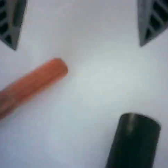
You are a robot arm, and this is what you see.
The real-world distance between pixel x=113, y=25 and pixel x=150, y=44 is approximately 1.6 in.
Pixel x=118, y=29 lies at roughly 6.1 in from the camera.
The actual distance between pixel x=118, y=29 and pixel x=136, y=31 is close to 0.7 in.
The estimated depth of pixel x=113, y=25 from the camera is 6.1 in.
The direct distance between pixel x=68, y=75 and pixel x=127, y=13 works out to 3.5 in.
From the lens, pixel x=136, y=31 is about 6.0 in away.
